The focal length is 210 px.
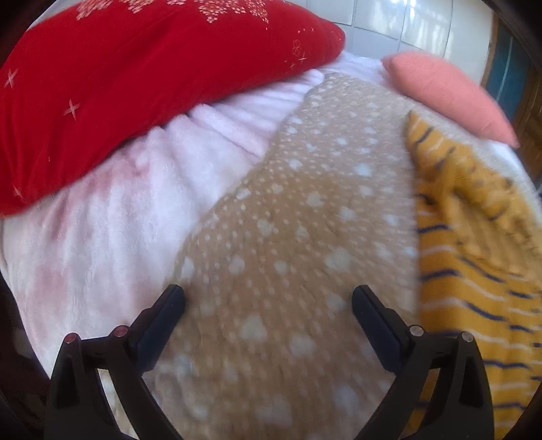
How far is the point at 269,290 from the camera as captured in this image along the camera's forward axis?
10.9 centimetres

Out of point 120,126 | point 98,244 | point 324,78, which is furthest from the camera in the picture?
point 324,78

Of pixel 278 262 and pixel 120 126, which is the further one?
pixel 120 126

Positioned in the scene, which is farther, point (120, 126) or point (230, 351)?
point (120, 126)

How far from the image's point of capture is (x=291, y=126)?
204mm

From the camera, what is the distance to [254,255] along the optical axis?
0.394 ft

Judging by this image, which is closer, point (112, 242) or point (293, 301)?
point (293, 301)

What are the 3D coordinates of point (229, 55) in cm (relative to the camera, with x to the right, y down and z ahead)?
(-4.7, -20.9, 18.6)

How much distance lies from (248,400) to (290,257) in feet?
0.275

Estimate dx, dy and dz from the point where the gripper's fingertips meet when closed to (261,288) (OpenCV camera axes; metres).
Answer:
(-0.004, -0.002, -0.021)

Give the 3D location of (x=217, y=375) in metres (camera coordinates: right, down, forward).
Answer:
(-0.025, 0.073, 0.081)

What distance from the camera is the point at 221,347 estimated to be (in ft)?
0.293

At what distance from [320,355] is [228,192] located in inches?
4.80

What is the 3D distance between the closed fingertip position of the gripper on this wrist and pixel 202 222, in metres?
0.057

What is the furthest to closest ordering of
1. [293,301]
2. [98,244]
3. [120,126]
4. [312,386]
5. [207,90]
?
[207,90] → [120,126] → [98,244] → [293,301] → [312,386]

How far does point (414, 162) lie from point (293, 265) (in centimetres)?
20.1

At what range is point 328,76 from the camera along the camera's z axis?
1.086ft

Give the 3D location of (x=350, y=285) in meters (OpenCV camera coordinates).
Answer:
(0.048, 0.034, 0.113)

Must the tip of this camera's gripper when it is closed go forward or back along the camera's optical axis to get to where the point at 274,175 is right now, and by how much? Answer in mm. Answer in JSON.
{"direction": "forward", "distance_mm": 28}

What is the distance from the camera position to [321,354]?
0.089m

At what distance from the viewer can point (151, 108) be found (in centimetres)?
18.2

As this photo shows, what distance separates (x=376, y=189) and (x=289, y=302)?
0.123 meters

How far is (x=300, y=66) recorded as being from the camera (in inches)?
11.74

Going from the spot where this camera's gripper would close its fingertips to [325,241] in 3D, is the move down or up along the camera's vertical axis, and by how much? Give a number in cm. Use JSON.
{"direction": "up", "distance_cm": 2.5}

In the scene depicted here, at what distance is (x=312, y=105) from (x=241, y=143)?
135mm

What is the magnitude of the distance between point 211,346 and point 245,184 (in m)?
0.111

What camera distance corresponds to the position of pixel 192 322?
96 millimetres
